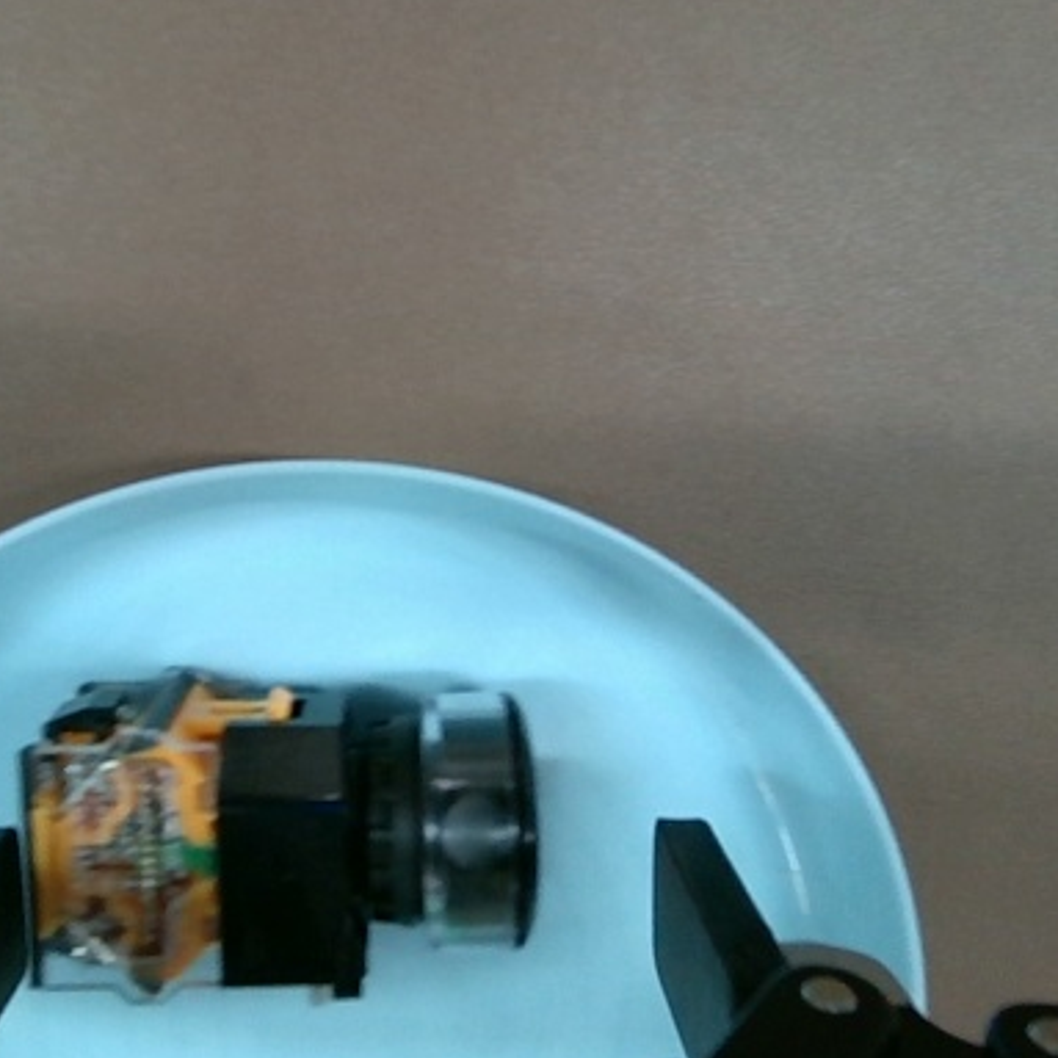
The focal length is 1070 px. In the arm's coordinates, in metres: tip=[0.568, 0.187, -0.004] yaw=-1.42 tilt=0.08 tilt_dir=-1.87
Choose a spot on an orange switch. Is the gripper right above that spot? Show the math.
Orange switch: at (272, 843)
Spot straight below the gripper: (344, 844)
Offset right in the image ≈ -0.009 m
Offset up in the image ≈ 0.014 m
Image right, in the arm's axes = (cos(yaw), sin(yaw)) = (cos(-1.42), sin(-1.42)) = (0.150, -0.989)
Image up, in the arm's axes = (-sin(yaw), cos(yaw)) = (0.989, 0.150)
Move = offset right × image right + offset up × image up = -0.009 × (0.150, -0.989) + 0.014 × (0.989, 0.150) = (0.012, 0.011) m
Target = tip + move = (0.568, 0.187) + (0.012, 0.011) = (0.580, 0.198) m
Length of the move = √(0.012² + 0.011²) = 0.016 m
Lined up (within 0.02 m)? 0.016 < 0.02, so yes
